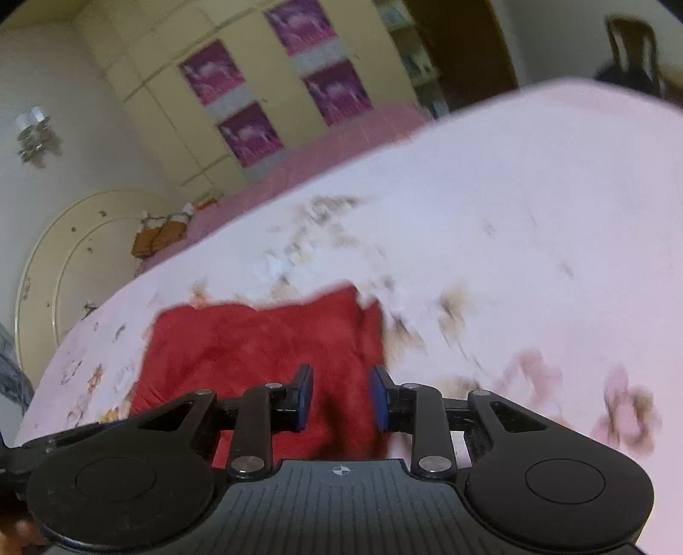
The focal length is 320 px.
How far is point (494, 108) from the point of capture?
516 millimetres

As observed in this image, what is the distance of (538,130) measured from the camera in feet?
1.29

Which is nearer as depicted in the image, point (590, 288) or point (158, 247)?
point (590, 288)

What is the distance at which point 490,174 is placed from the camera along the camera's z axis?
36.1 centimetres

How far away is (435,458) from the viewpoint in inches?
2.37

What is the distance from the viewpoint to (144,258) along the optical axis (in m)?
1.65

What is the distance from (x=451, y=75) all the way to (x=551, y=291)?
2.77 meters

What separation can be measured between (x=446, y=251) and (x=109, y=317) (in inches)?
29.95

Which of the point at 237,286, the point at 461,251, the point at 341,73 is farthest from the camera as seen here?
the point at 341,73

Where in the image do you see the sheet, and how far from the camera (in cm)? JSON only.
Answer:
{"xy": [512, 238], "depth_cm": 27.1}

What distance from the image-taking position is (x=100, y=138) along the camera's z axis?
1456 mm

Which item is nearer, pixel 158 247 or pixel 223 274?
pixel 223 274

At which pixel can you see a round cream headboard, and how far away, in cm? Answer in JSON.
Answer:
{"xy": [73, 264], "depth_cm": 113.7}

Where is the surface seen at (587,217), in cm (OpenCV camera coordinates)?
(23.9, -7.8, 24.6)

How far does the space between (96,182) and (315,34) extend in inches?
67.12

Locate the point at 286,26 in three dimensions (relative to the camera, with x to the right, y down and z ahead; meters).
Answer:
(-0.407, -1.804, 1.557)

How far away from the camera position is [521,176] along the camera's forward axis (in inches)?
13.08

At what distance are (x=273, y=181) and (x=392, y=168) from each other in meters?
1.30

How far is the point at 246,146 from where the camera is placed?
7.020 ft
